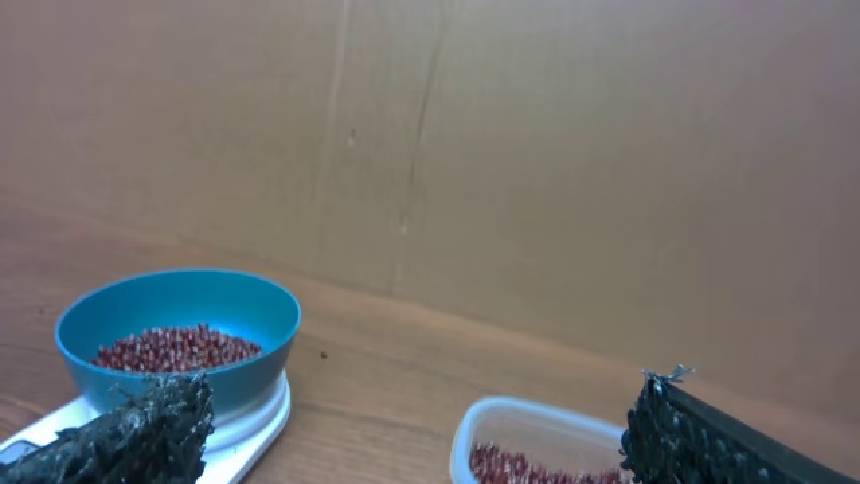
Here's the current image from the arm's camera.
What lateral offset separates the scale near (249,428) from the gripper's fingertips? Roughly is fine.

My estimate is 14cm left.

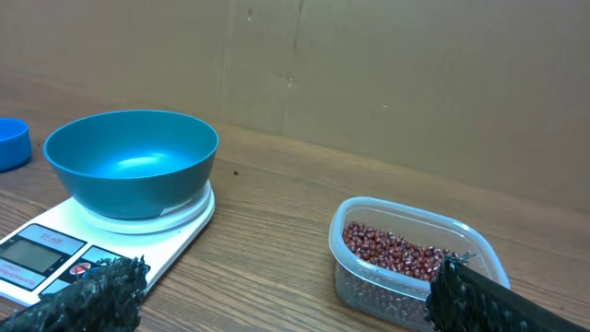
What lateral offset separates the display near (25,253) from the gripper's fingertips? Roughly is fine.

My estimate is 25cm left.

